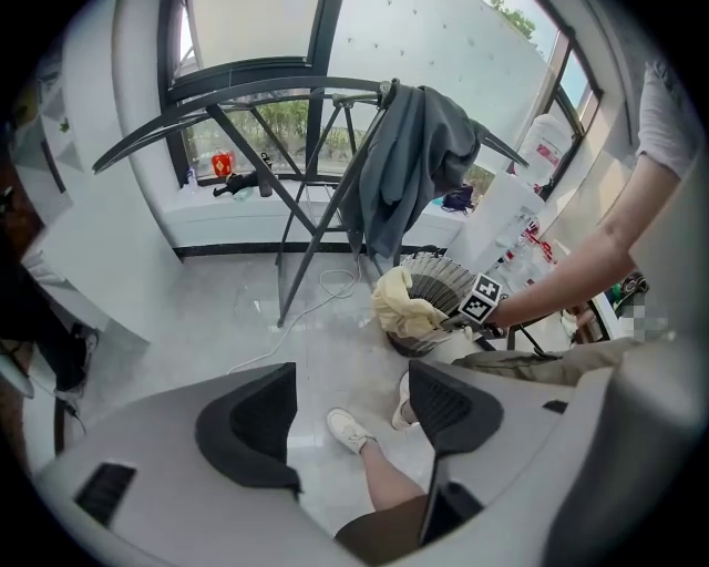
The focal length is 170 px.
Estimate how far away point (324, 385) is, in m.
0.673
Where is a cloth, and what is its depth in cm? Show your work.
Position in the image: (402, 316)
Edges: (379, 280), (425, 335)
Apparent size = √((425 - 379)² + (335 - 280)²) = 72 px
Actual size ≈ 24.9 cm
Distance = focal length · actual size / apparent size = 170 · 24.9 / 72 = 58.8 cm
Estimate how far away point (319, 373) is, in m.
0.701
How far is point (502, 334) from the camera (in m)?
0.343
